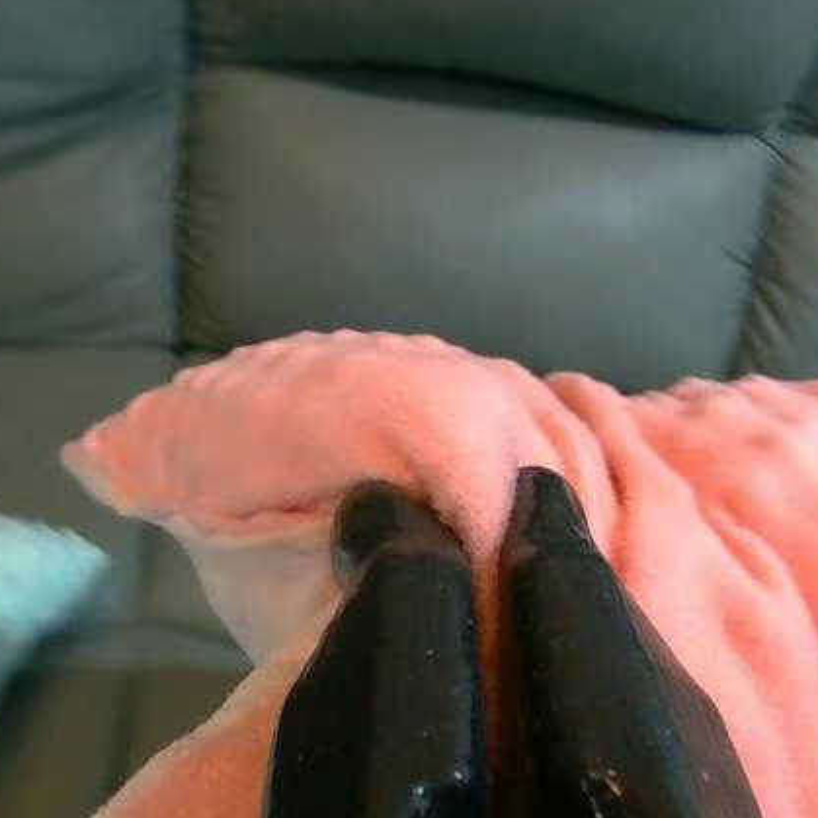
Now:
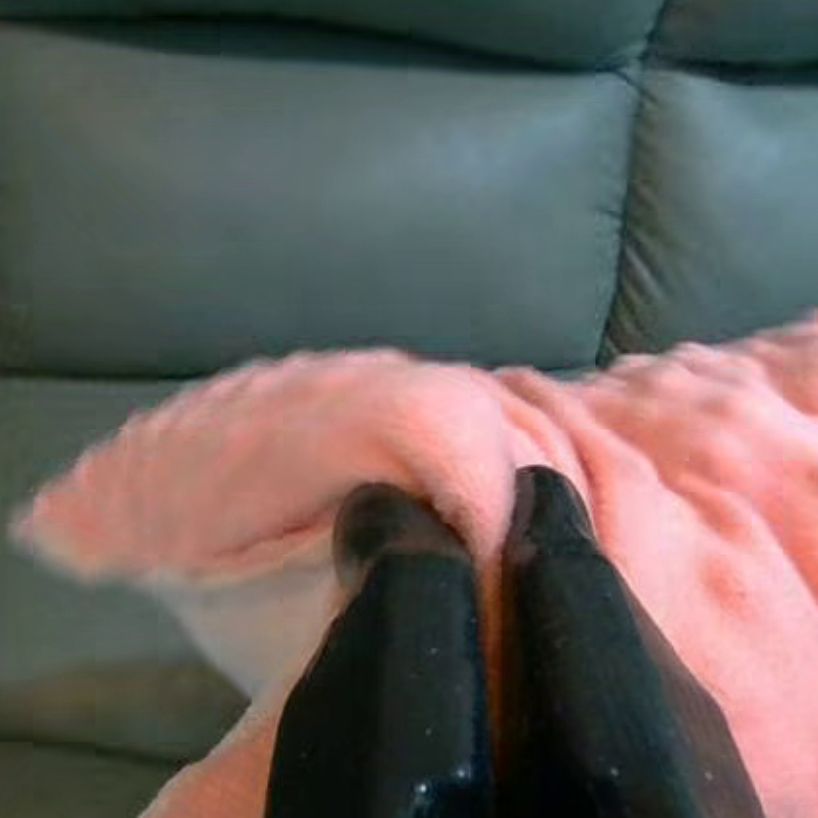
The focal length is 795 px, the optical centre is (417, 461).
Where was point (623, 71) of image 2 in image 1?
[764, 135]
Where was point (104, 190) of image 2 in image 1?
[303, 204]
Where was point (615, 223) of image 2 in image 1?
[744, 271]
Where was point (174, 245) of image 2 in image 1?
[354, 254]
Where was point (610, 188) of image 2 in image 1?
[742, 239]
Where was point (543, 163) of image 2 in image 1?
[682, 211]
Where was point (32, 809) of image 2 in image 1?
[210, 687]
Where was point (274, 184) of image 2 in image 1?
[444, 210]
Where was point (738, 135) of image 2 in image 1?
out of view
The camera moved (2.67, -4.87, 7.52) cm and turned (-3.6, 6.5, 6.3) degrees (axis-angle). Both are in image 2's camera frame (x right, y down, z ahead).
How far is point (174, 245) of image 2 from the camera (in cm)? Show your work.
Same point in image 1: (354, 254)
Lens distortion: small
Without the rotation = (354, 254) rotated by (3.6, -6.5, -6.3) degrees = (234, 209)
Parallax in x = 234 - 174 = 60 px
Pixels from centre = 234 - 417 = -183 px
Depth = (focal length · move right - pixels from centre · move ahead) / parallax = (795 · 2.67 - (-183) · 7.52) / 60 = (2122.65 - (-1376.16)) / 60 = 3498.81 / 60 = 58.3 cm
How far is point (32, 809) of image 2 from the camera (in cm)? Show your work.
Same point in image 1: (210, 687)
Lens distortion: small
Without the rotation = (210, 687) rotated by (3.6, -6.5, -6.3) degrees = (139, 667)
Parallax in y = 667 - 809 = -142 px
Pixels from centre = 667 - 461 = 206 px
Depth = (focal length · move down - pixels from centre · move ahead) / parallax = (795 · (-4.87) - 206 · 7.52) / (-142) = (-3871.65 - 1549.12) / (-142) = -5420.77 / (-142) = 38.2 cm
